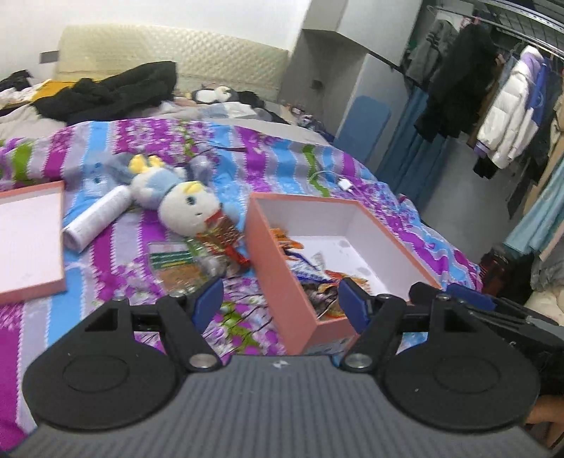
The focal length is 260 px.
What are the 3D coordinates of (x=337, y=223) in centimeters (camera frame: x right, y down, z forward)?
(15.0, 0.5, 70.9)

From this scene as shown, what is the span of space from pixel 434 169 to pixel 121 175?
8.060 ft

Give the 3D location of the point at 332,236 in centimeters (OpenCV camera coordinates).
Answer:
(14.0, 4.2, 72.9)

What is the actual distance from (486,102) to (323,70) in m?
1.47

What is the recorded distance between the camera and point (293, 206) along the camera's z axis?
24.70 inches

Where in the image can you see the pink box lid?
[28,240]

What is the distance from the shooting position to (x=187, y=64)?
63.50 inches

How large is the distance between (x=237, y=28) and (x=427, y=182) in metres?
2.17

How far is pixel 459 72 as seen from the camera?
105.0 cm

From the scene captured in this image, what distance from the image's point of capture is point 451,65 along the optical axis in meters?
1.05

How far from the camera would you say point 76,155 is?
536mm

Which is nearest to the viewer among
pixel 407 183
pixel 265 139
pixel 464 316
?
pixel 464 316

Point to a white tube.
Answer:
(94, 220)

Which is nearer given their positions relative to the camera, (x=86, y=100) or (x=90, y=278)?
(x=90, y=278)

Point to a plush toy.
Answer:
(187, 208)

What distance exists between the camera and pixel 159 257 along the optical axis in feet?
1.53

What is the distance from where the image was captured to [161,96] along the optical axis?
2.940ft

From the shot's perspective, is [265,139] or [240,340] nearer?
[240,340]

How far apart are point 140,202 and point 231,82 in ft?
5.50

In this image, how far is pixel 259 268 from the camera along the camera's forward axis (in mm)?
502
